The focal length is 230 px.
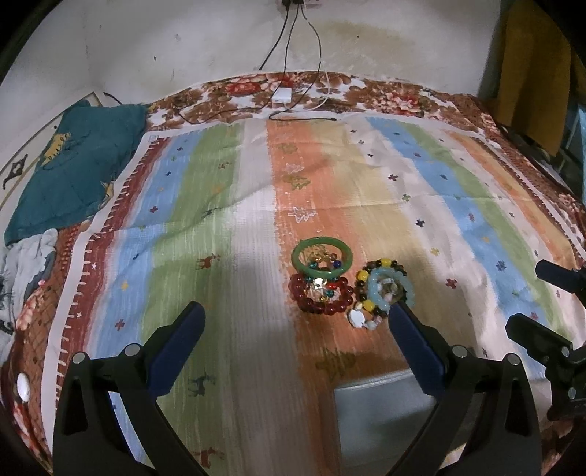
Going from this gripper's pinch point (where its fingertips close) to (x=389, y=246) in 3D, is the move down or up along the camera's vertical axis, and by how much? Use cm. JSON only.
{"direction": "up", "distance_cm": 2.8}

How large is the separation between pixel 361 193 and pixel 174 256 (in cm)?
32.0

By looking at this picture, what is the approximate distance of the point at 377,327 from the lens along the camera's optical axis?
230mm

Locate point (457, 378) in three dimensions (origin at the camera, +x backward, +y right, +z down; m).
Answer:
(-0.049, 0.052, 0.044)

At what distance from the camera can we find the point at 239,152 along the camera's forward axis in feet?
1.517

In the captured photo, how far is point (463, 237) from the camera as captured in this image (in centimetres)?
31.1

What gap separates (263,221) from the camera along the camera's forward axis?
335 millimetres

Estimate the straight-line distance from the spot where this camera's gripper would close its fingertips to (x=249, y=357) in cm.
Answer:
12.3

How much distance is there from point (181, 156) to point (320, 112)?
439 mm

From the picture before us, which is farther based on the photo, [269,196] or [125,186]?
[125,186]

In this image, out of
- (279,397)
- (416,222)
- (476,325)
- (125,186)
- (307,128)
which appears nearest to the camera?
(279,397)

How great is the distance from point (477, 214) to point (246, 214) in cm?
44.7

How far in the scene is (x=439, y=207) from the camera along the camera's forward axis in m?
0.350

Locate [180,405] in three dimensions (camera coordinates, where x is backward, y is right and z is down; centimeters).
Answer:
(-16.2, -11.9, 16.7)

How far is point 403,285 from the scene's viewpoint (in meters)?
0.256

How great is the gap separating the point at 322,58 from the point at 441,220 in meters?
0.857

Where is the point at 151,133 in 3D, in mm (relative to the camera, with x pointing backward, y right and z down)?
(-556, -471, -350)

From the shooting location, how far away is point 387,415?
0.163m

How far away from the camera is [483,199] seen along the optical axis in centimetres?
38.7

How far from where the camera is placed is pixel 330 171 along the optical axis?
0.409 meters

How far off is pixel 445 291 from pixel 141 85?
49.11 inches

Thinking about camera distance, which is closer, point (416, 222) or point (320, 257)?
point (320, 257)

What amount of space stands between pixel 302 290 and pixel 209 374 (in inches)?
5.59

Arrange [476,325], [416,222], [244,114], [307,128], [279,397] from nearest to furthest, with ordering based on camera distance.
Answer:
[279,397]
[476,325]
[416,222]
[307,128]
[244,114]

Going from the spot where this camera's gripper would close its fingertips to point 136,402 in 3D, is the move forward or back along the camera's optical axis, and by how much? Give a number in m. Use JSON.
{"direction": "back", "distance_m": 0.090}

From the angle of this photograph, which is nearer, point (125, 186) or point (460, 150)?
point (125, 186)

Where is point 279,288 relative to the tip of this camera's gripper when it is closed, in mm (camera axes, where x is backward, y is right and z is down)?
(-133, -20, 21)
